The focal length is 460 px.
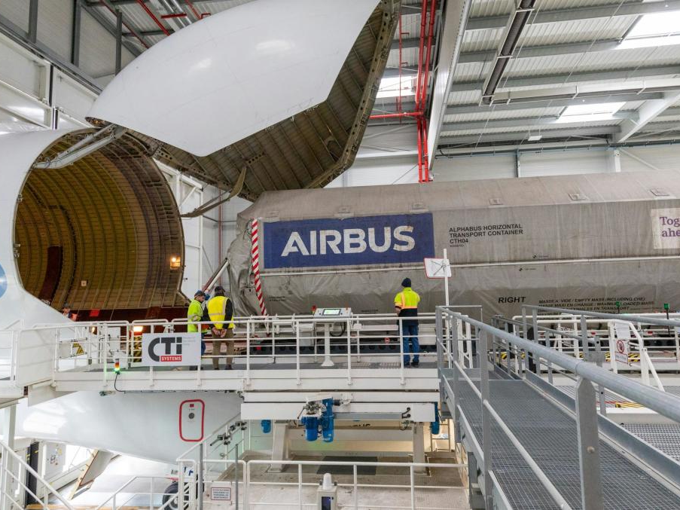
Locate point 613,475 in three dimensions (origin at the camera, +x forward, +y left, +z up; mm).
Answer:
(3294, -1969, -1589)

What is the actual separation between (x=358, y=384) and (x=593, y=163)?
24798 millimetres

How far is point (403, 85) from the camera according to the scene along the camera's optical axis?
24.6 m

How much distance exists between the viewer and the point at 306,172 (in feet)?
46.5

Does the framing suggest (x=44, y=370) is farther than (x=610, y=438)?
Yes

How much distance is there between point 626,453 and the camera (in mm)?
3631

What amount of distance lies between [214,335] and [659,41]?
17011 mm

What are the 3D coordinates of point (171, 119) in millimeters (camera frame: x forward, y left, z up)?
(9062, 3351, 2693)

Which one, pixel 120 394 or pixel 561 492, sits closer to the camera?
pixel 561 492

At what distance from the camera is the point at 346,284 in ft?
35.3

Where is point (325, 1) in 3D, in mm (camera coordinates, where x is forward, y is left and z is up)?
(9397, 294, 5209)

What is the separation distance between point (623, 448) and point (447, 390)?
98.6 inches

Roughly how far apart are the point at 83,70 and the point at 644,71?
2304 cm

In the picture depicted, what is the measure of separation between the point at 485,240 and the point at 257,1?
728cm

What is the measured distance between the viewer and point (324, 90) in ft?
29.9

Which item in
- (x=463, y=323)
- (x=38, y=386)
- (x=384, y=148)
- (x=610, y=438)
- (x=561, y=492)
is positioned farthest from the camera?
(x=384, y=148)

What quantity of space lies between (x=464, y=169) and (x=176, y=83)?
2156 centimetres

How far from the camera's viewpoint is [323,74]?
903 cm

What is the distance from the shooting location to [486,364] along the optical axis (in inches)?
134

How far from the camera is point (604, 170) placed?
26663mm

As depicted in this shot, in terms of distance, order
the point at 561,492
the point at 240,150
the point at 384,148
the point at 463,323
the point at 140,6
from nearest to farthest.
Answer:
the point at 561,492 → the point at 463,323 → the point at 240,150 → the point at 140,6 → the point at 384,148

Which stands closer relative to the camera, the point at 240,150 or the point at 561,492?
the point at 561,492

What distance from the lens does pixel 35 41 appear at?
1621cm
